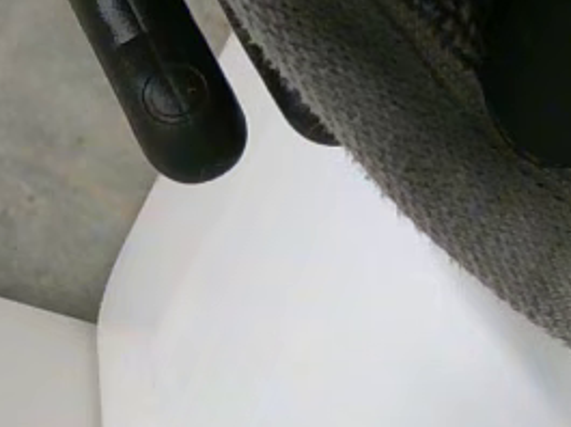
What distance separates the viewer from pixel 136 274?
556mm

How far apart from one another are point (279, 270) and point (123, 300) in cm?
23.1

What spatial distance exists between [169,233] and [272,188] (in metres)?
0.14

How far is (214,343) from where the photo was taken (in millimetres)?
386

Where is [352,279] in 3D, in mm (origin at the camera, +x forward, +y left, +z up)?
(291, -23, -22)

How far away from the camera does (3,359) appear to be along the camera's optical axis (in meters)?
0.53

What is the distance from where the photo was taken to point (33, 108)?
0.57 meters

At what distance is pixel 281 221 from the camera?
0.37 metres

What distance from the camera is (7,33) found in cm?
54.8

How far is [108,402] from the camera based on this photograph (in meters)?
0.51

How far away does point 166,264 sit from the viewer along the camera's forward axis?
50.3 centimetres

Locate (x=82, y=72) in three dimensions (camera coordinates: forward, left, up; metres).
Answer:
(0.567, 0.127, 0.091)

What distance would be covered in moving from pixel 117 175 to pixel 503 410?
0.44 m

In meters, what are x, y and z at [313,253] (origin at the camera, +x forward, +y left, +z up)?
(0.326, -0.011, -0.015)

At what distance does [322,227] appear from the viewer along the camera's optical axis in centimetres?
32.8
